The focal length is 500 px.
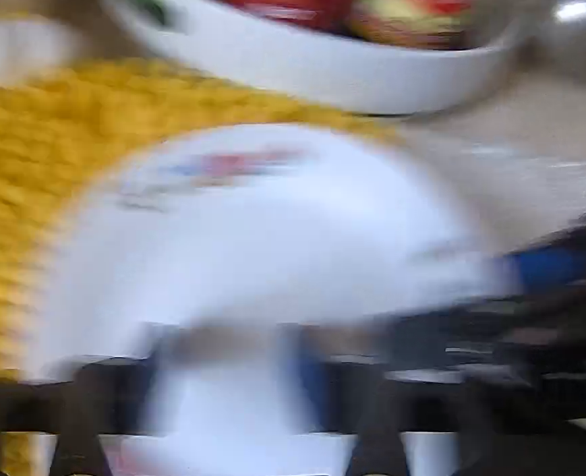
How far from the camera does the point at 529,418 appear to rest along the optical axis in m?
0.08

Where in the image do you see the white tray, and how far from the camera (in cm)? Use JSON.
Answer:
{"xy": [299, 64], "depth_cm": 22.5}

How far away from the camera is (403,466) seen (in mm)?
66

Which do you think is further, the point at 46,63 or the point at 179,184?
the point at 46,63

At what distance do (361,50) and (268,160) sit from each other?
81 mm

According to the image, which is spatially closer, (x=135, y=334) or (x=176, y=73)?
(x=135, y=334)

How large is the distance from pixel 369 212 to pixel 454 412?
0.10 metres

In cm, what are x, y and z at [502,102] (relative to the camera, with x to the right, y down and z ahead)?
(14.7, -9.1, 32.3)

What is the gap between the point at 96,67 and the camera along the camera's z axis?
22.5cm

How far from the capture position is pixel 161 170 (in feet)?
0.56

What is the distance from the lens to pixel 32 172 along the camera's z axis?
7.51 inches

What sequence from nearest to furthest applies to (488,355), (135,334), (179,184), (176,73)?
(488,355)
(135,334)
(179,184)
(176,73)

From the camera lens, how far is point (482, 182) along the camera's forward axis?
0.864 feet

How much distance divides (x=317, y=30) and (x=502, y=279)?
137mm

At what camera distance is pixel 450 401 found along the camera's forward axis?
8.5cm

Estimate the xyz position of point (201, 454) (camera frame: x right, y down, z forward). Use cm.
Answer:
(-2.5, 6.4, 13.7)

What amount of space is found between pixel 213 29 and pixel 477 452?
0.21 meters

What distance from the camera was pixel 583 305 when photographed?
9.6 centimetres
